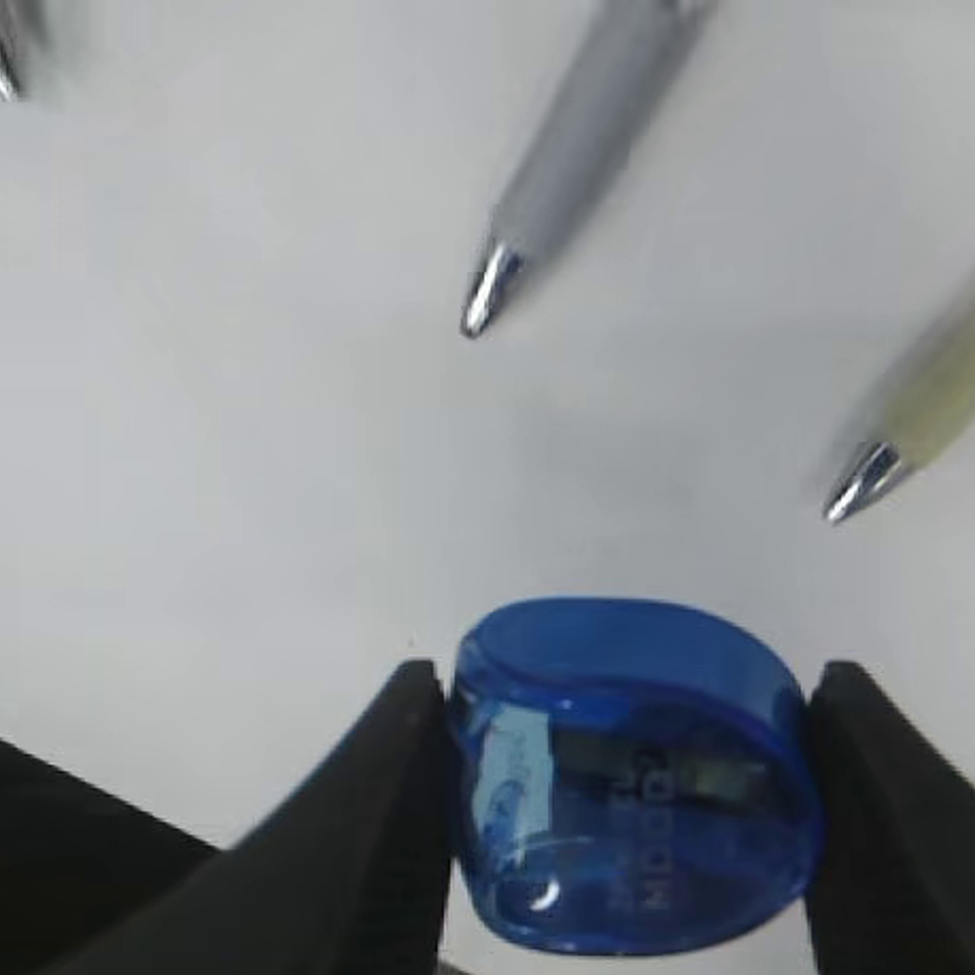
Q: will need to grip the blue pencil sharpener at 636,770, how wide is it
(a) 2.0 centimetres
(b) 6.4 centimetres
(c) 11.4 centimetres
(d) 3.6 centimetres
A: (d) 3.6 centimetres
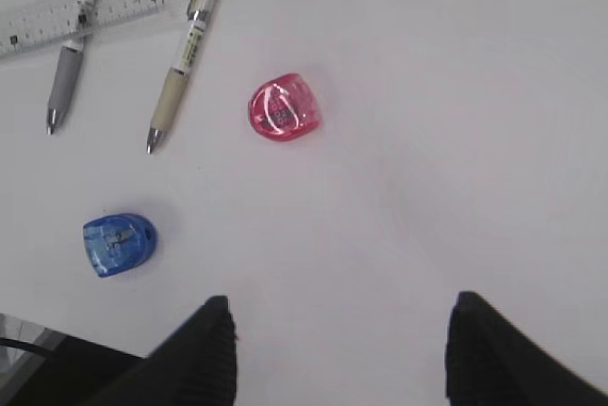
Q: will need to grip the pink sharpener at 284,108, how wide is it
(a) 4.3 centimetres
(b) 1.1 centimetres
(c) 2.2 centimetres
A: (a) 4.3 centimetres
